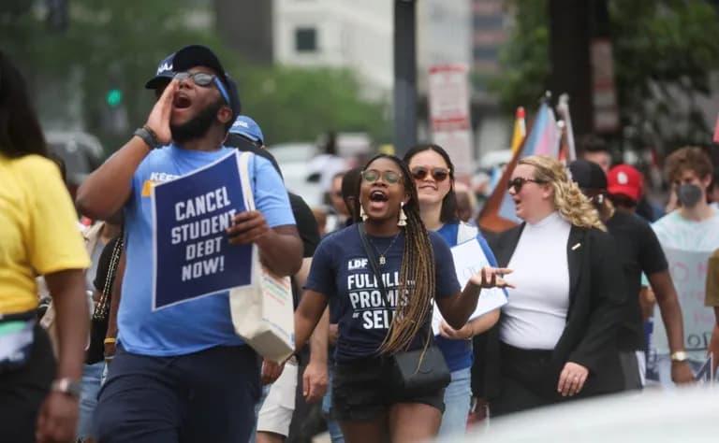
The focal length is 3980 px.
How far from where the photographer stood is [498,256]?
18.5 m

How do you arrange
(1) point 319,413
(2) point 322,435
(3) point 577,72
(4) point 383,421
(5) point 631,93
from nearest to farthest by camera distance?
(4) point 383,421 → (1) point 319,413 → (2) point 322,435 → (3) point 577,72 → (5) point 631,93

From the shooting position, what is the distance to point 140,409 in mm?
12305

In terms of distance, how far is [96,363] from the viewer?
17266mm

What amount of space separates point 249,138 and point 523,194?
9.59 feet

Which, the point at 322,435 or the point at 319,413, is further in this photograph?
the point at 322,435

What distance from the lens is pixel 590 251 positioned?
18.1m

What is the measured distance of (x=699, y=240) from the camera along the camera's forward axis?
22891mm

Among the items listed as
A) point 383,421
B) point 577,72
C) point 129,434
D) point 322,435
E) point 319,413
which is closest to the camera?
point 129,434

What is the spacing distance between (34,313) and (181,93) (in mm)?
1933

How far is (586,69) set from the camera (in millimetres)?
38469

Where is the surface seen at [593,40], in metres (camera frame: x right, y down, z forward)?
(2.34, -1.82, 39.84)

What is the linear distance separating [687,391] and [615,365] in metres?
11.1

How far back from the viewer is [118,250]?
638 inches

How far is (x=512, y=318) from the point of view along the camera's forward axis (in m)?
18.1

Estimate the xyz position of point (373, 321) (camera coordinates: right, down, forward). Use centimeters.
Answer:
(5, 38, 1534)

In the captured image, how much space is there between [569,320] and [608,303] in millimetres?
324

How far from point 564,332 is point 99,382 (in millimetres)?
2121

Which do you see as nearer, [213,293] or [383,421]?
[213,293]

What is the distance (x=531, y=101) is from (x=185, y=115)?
1599 inches

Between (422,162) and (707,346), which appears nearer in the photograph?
(422,162)

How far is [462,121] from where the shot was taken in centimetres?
3200

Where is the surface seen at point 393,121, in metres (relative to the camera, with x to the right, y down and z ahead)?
(0.23, -0.67, 26.66)
